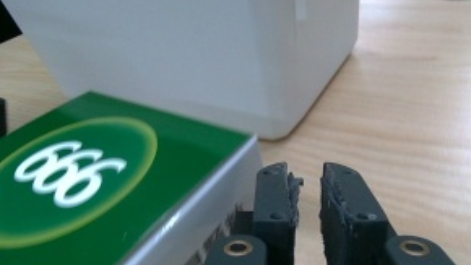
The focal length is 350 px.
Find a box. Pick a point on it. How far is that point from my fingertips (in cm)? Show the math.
Where the fingertips would meet: at (305, 194), depth ≈ 11.2 cm
Box: at (226, 49), depth ≈ 18.7 cm
Ahead = object depth - fingertip depth = 18.7 - 11.2 = 7.5 cm
Right of the fingertips ≈ -3.6 cm
Down from the fingertips ≈ -7.2 cm
Total distance = √(ahead² + right² + down²) = √(7.5² + (-3.6)² + (-7.2)²) = 11.0 cm
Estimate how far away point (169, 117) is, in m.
0.12
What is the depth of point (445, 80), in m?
0.25
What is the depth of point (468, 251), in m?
0.15
